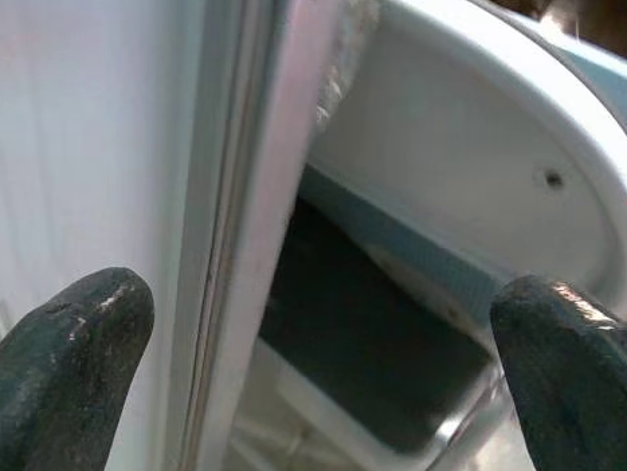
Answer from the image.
So how far is the point at <271, 35> from the point at <567, 411>, in centimeters? Number only.
Answer:
12.3
From the camera's point of view, which is nearer: the point at <567, 411> or the point at <588, 97>?
Answer:
point at <567, 411>
ok so the point at <271, 35> and the point at <471, 42>, which one is further away from the camera in this shot
Answer:
point at <471, 42>
Estimate the camera's range to the point at <513, 106>. (Unit: centimeters) Number only.
Answer:
24.1
